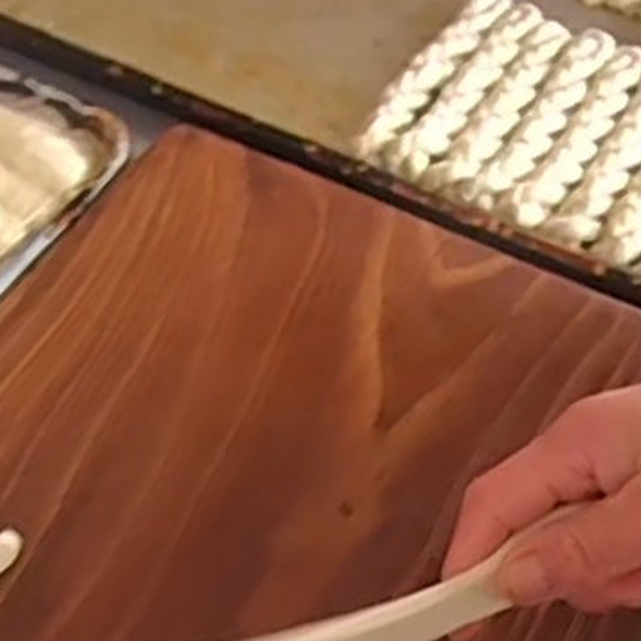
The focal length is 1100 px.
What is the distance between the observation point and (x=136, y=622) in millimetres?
416

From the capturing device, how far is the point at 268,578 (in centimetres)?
42.3

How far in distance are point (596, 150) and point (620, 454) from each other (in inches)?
11.43

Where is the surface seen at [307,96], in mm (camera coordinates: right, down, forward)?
(-6, -131, 651)

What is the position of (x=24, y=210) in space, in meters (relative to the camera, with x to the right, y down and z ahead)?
(-0.140, -0.053, 0.553)

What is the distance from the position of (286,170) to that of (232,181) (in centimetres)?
2.7

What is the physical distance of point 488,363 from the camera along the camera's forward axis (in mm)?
469

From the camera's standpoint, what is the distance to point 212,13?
71.0cm

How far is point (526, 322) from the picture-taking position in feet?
1.590

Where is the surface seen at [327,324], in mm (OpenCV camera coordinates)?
(4, 2, 482)

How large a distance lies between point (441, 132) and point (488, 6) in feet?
0.369

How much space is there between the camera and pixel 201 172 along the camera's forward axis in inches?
21.48

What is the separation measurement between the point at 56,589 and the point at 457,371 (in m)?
0.180

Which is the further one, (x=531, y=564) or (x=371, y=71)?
(x=371, y=71)

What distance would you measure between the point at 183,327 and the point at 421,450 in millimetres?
118

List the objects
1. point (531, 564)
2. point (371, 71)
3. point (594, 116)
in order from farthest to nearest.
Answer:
point (371, 71) → point (594, 116) → point (531, 564)

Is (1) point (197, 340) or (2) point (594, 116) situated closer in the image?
(1) point (197, 340)

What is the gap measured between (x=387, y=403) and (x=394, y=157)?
179mm

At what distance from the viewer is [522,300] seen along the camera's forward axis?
0.490 meters

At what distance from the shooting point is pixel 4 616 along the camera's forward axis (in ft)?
1.370

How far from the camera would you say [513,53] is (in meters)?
0.634

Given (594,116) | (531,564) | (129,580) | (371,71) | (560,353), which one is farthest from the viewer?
(371,71)

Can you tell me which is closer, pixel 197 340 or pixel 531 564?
pixel 531 564
